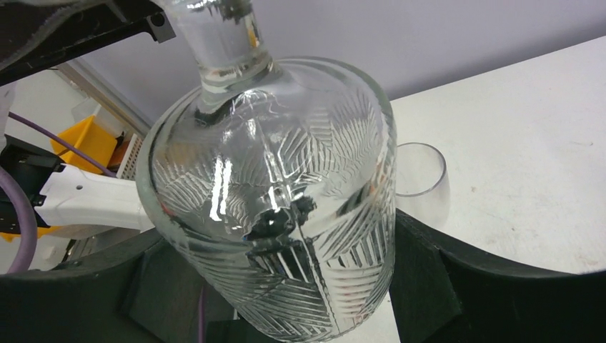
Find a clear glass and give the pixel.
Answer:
(423, 182)

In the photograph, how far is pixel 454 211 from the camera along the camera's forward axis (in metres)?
0.424

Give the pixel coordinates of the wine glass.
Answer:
(286, 193)

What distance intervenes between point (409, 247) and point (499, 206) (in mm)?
371

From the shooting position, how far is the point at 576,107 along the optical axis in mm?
435

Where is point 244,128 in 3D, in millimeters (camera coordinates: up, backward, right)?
(9, -68, -12)

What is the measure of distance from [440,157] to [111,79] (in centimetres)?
61.2

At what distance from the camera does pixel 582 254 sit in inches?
13.30

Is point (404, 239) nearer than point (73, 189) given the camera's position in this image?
Yes

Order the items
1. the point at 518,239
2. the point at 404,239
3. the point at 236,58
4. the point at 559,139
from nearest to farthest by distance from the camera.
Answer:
1. the point at 236,58
2. the point at 404,239
3. the point at 518,239
4. the point at 559,139

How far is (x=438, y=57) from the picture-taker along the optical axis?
1.772 ft

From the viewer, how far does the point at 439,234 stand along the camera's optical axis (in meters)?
0.103

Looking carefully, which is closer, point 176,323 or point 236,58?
point 236,58

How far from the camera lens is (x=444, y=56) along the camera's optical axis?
0.537 meters

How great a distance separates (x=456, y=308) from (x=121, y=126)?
33.10 inches

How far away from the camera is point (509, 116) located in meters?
0.471

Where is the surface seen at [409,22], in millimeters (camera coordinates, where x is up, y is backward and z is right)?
(238, -494, 175)

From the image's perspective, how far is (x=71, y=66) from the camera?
21.29 inches

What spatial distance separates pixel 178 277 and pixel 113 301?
1.47 inches
